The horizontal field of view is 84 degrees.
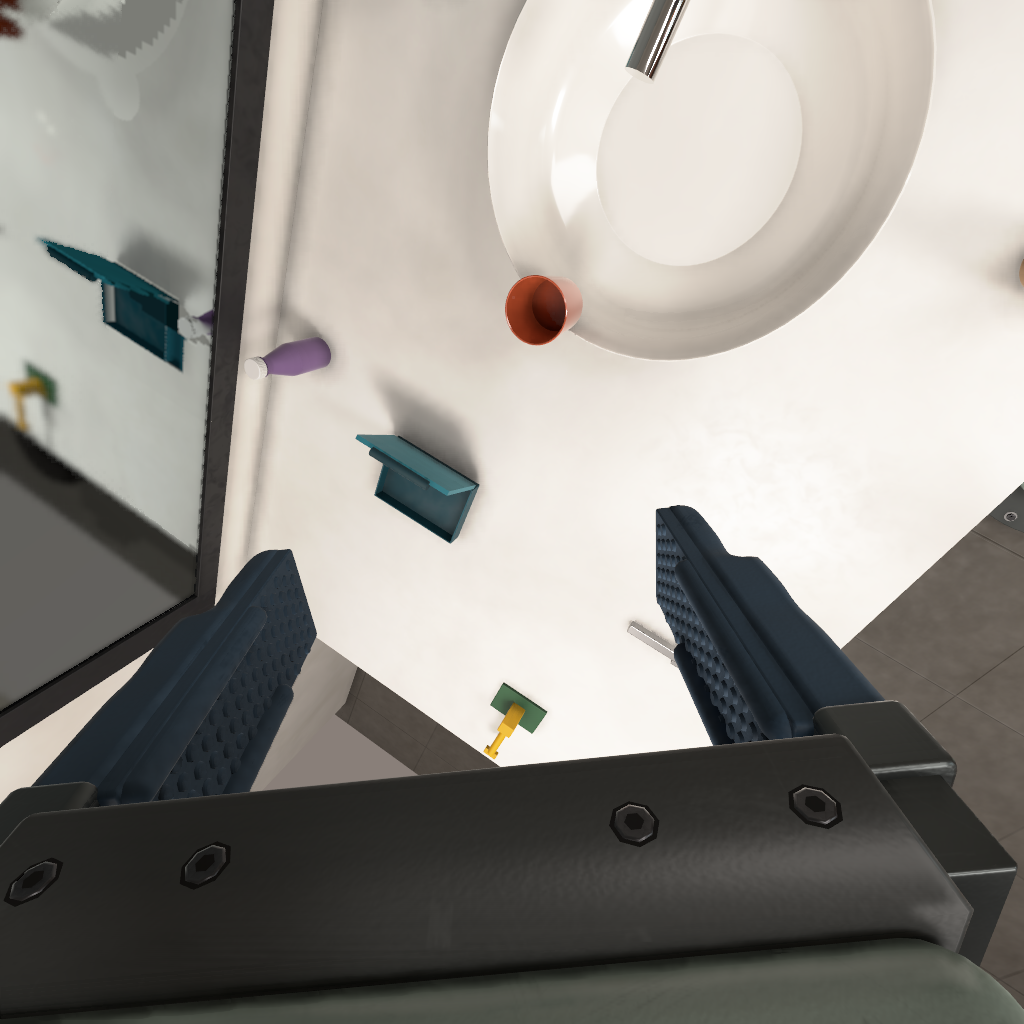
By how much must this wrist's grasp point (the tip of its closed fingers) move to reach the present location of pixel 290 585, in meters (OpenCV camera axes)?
(-0.048, 0.002, -0.008)

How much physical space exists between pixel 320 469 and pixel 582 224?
70.4 cm

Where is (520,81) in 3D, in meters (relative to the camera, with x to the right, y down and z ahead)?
(0.010, -0.494, 0.646)

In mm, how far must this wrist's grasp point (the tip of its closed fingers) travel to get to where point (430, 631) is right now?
1112

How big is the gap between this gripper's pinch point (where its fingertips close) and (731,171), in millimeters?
719

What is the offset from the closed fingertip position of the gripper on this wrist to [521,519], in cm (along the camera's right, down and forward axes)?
(2.6, -0.3, 85.3)

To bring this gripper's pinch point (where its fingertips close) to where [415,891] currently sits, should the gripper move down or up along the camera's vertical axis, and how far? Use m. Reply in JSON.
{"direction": "down", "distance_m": 0.018}

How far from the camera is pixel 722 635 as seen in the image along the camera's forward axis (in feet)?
0.319

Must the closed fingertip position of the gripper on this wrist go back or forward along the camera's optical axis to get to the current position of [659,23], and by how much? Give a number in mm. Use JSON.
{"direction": "forward", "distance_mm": 298}

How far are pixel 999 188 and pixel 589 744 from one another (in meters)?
1.062

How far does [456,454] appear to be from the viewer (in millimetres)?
1006

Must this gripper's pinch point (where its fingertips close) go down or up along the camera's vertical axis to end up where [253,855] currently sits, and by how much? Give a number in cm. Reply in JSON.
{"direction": "down", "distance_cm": 1.8}

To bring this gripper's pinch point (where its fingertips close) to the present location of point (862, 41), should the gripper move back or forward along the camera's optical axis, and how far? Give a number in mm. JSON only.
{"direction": "forward", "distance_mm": 402}

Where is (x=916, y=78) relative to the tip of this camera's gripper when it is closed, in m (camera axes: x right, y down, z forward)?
(0.373, -0.407, 0.355)

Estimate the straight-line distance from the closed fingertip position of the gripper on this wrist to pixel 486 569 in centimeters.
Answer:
94.0

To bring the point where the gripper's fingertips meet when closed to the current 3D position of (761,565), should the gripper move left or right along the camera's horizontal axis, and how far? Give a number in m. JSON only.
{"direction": "right", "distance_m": 0.059}

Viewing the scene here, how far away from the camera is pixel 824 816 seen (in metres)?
0.054

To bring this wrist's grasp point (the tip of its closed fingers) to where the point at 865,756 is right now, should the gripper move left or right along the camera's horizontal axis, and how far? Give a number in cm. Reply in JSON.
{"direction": "right", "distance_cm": 5.2}

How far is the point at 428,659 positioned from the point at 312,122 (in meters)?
1.019

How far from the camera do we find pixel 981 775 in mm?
1761
